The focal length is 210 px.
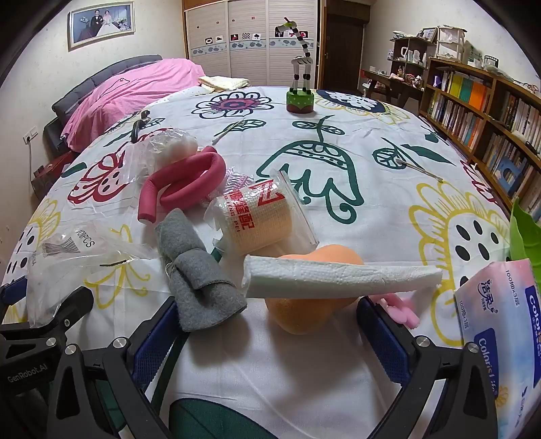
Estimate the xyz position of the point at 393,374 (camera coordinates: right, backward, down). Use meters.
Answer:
(0.050, -0.061, 0.056)

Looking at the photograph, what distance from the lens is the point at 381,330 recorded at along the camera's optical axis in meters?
0.08

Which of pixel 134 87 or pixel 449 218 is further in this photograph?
pixel 134 87

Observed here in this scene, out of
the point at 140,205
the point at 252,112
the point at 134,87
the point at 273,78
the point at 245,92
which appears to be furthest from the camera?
the point at 273,78

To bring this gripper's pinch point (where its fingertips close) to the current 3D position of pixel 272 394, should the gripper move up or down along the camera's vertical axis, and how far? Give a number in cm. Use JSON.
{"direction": "down", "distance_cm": 4.0}

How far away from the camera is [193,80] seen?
159.8 cm

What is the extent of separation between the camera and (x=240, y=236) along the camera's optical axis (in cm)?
10.9

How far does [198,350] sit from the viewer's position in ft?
0.31

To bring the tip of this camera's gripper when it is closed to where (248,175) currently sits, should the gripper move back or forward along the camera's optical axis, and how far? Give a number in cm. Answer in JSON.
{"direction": "forward", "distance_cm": 4.9}

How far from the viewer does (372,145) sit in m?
0.22

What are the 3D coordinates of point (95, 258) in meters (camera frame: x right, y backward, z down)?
(-0.145, -0.126, 0.017)

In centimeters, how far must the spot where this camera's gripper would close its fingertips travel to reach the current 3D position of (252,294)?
6.4

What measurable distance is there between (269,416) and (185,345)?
0.06 m

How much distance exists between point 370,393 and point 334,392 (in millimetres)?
21

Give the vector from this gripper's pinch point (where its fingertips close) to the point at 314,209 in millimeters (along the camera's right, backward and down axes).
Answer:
(31, -24, -58)

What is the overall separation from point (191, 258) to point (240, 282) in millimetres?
32

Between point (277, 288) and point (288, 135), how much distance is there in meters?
0.21

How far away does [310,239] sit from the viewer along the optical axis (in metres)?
0.14

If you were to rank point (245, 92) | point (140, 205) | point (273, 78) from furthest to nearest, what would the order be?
point (273, 78)
point (245, 92)
point (140, 205)

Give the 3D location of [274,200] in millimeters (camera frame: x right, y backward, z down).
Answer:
(1, -111, -20)

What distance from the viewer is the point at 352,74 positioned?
3.25 m

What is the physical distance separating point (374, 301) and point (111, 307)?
0.529ft

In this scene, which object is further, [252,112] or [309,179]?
[252,112]

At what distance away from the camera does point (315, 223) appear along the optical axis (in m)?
0.15

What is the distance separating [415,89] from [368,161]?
1730 mm

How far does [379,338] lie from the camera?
7.9cm

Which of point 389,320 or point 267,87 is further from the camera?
point 267,87
